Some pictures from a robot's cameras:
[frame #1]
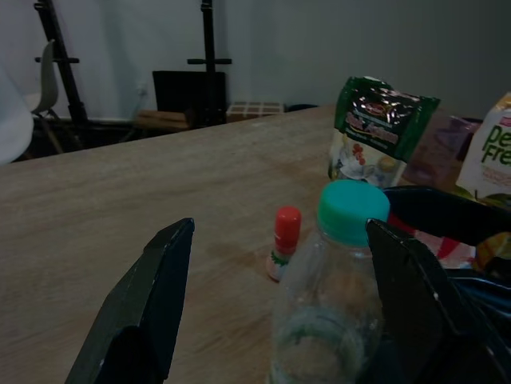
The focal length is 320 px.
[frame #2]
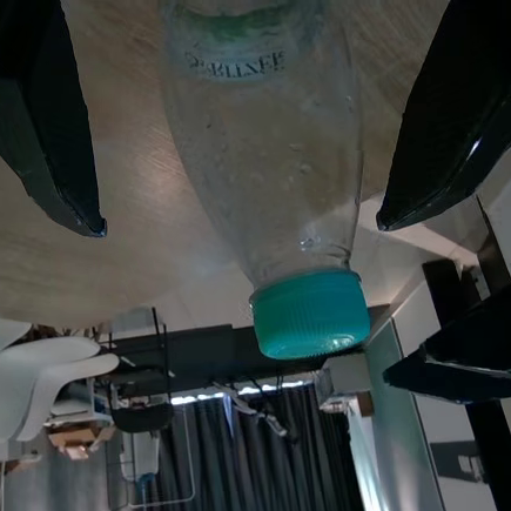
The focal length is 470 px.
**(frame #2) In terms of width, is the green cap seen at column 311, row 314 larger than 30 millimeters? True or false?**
false

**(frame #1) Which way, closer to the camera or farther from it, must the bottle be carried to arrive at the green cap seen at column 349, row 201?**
closer

